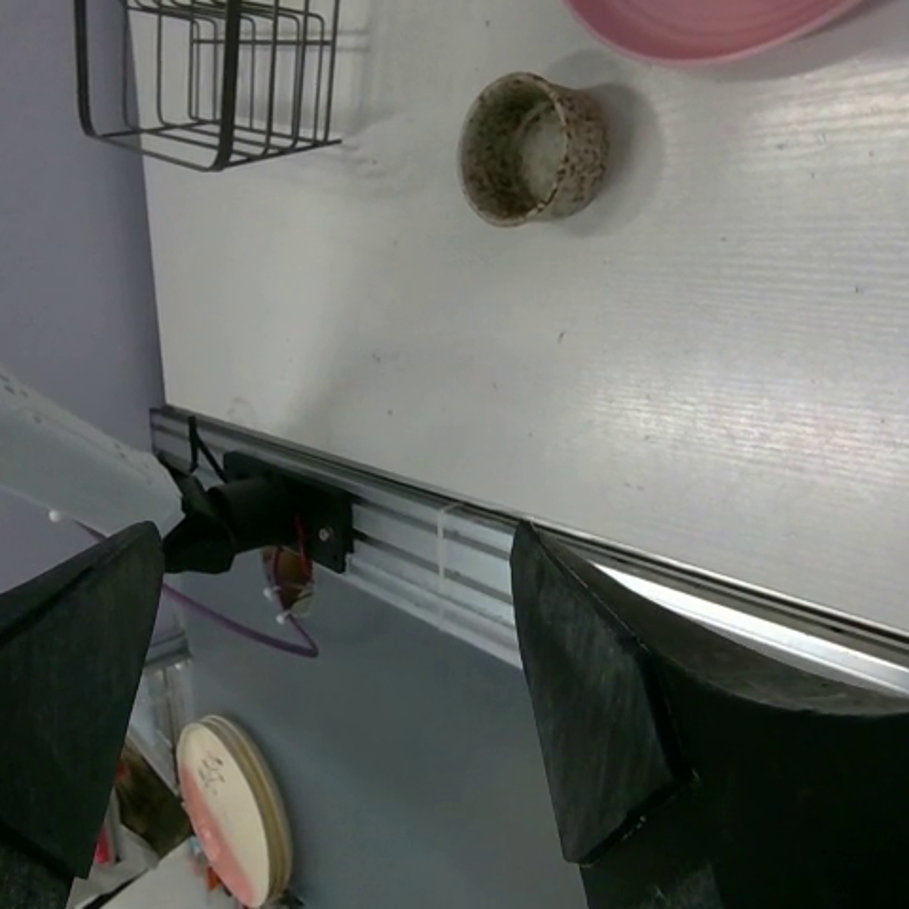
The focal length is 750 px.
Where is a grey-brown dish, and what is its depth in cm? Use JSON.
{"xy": [536, 142], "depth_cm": 39.3}
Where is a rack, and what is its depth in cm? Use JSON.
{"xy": [233, 86], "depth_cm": 43.3}
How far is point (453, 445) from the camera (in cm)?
49.6
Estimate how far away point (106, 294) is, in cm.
83.8
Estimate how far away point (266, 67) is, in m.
0.575
